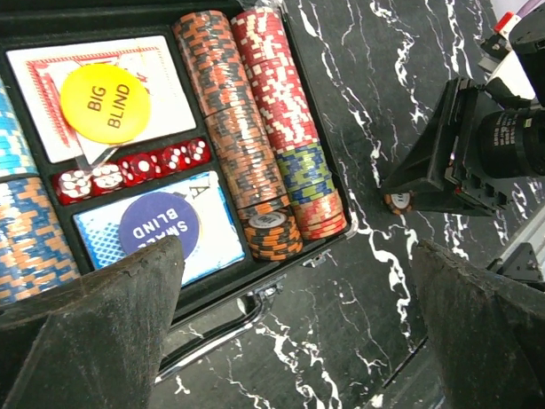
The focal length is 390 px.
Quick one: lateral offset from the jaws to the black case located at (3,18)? Left by 6.0 in
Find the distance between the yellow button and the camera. About 8.8 in
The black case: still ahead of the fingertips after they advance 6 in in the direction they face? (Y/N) N
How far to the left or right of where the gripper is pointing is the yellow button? Left by 4.5 in
